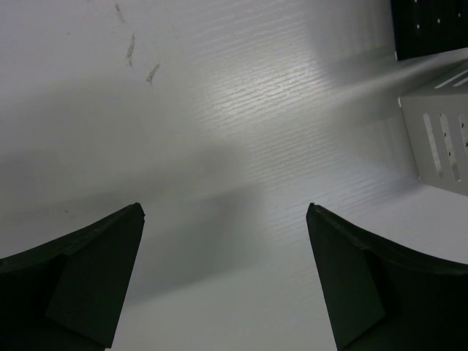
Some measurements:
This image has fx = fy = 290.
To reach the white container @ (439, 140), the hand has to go right.
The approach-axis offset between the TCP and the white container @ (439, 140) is 5.9 cm.
